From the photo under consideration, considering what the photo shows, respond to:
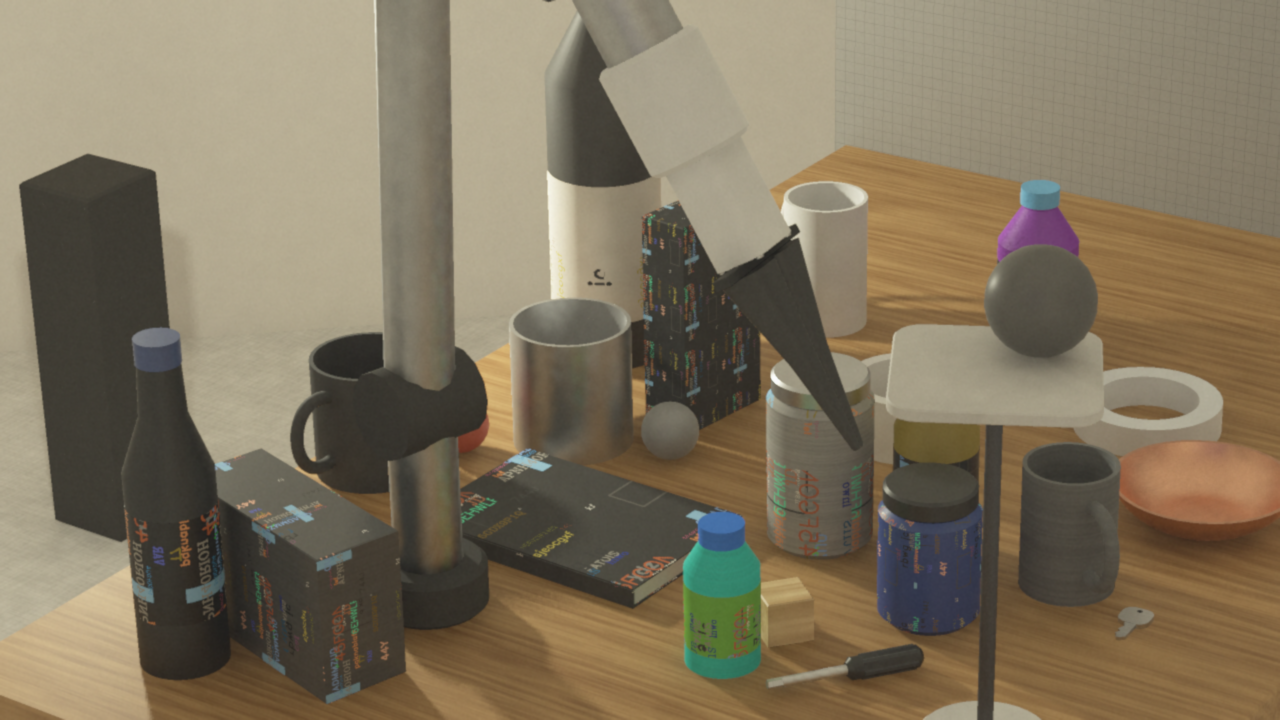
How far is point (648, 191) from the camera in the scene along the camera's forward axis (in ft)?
7.919

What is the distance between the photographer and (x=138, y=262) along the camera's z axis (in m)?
3.985

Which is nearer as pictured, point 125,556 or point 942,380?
point 942,380

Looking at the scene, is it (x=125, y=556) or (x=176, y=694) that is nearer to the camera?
(x=176, y=694)

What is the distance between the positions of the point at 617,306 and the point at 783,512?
10.00 inches

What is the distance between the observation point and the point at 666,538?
7.121ft

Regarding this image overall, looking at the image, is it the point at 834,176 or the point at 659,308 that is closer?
the point at 659,308

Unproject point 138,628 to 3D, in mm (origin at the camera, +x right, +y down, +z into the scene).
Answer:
(-326, 175, 2037)

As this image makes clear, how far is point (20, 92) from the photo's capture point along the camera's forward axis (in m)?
4.484

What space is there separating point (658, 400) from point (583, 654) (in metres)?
0.344

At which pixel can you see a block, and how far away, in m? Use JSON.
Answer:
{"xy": [786, 613], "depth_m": 2.051}

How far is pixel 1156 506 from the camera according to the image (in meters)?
2.224

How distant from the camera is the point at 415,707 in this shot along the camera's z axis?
199.9 centimetres

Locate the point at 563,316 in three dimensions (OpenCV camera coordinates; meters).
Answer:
(-0.057, -0.033, 2.353)

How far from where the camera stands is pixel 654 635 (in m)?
2.077

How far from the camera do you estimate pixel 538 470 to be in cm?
227.0

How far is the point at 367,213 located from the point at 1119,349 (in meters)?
2.303

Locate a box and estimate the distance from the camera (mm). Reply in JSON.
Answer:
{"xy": [693, 325], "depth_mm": 2318}

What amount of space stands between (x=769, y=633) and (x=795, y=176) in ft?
2.807
